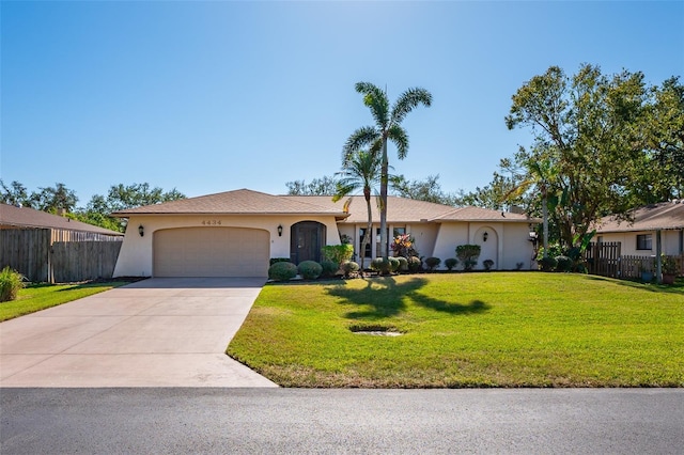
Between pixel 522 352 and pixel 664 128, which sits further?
pixel 664 128

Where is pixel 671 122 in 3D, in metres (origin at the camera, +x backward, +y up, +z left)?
(-20.25, 5.07, -15.88)

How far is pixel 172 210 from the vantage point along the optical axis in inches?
707

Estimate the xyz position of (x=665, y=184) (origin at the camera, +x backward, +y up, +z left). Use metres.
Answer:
(-25.44, 2.62, -19.56)

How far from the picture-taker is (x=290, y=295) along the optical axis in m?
12.6

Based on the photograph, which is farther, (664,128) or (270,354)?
(664,128)

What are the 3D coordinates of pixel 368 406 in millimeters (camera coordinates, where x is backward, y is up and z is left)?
(-4973, -2117, -310)

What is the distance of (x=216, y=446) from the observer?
3969mm

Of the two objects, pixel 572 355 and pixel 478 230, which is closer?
pixel 572 355

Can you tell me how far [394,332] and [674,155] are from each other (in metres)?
22.4

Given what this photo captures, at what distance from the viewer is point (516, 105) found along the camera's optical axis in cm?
2262

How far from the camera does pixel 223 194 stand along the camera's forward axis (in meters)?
20.5

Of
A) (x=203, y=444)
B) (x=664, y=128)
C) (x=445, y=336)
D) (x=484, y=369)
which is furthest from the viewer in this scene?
(x=664, y=128)

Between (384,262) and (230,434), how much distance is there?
44.5 ft

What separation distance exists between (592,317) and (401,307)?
454 cm

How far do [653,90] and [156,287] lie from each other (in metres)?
27.7

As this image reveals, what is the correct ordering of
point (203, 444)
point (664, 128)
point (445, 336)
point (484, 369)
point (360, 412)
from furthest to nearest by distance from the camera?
point (664, 128), point (445, 336), point (484, 369), point (360, 412), point (203, 444)

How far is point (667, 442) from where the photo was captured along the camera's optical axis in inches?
158

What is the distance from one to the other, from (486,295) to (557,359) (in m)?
6.07

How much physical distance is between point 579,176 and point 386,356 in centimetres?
1846

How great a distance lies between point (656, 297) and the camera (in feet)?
40.1

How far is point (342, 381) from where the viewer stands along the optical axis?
5773 mm

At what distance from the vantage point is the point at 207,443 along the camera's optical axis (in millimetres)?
4023
